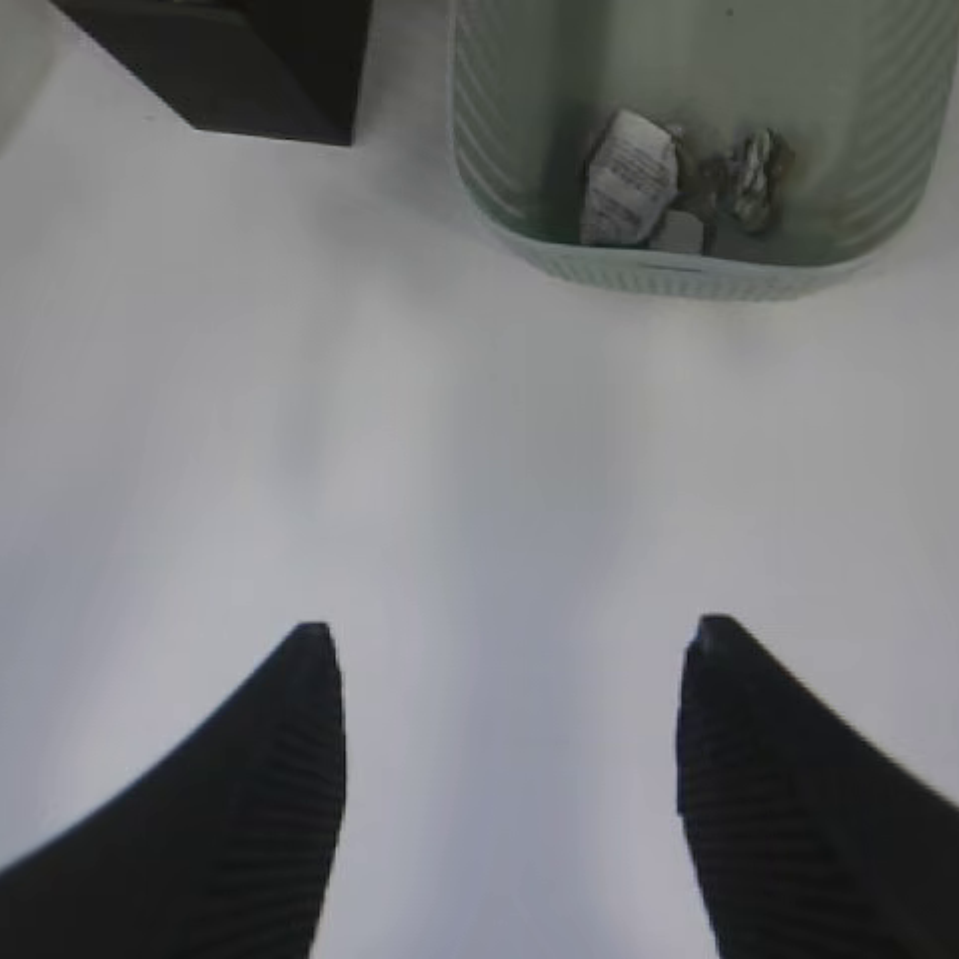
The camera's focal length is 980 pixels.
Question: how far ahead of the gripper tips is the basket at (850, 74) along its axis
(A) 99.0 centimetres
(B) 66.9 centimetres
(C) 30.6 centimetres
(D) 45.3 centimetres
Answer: C

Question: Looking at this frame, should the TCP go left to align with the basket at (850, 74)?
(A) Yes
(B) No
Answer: B

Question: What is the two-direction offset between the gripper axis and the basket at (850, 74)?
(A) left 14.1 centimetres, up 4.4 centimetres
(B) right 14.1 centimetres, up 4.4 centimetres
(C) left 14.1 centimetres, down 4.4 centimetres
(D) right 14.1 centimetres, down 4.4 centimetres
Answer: B

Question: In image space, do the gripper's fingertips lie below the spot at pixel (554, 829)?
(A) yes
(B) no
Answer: B

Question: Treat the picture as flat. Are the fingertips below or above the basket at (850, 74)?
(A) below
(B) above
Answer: A

